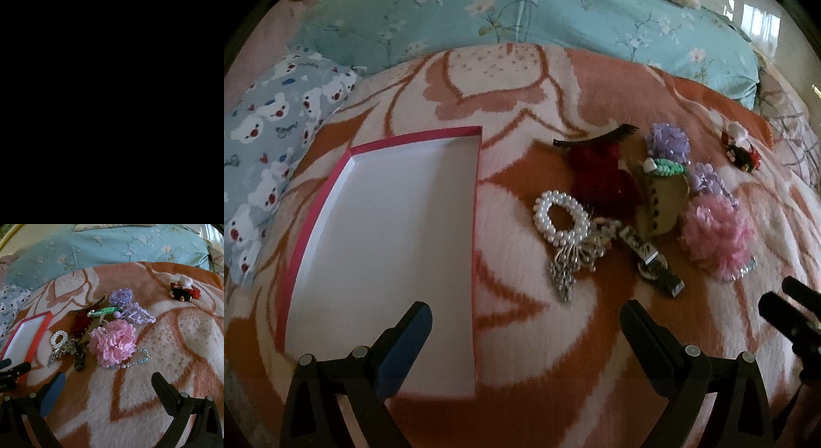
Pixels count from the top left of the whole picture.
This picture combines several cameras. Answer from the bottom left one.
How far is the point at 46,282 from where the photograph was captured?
519 mm

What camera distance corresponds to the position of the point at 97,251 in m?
0.416

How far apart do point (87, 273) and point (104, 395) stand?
51.6 cm

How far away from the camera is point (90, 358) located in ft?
0.684

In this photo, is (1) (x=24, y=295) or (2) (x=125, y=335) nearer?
(2) (x=125, y=335)

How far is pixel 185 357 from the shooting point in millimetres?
149

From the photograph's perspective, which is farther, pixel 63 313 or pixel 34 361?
pixel 63 313

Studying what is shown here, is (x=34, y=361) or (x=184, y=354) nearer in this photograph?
(x=184, y=354)

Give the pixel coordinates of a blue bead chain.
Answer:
(140, 361)

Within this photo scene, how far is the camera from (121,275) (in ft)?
1.385

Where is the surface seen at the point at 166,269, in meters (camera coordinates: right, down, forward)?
(0.266, -0.333, 0.402)

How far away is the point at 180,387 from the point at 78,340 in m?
0.247

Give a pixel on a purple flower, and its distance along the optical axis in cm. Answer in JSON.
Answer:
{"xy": [122, 296], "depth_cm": 28.7}

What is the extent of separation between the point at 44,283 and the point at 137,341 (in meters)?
0.674

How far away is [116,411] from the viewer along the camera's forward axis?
0.120 m

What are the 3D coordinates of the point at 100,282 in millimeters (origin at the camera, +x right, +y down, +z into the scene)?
(-50, -247, 442)

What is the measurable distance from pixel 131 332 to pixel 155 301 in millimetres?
164

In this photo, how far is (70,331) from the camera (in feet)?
0.988

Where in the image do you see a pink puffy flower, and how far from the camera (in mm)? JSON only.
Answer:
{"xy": [113, 342], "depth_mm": 165}

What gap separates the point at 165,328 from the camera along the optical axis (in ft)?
0.682
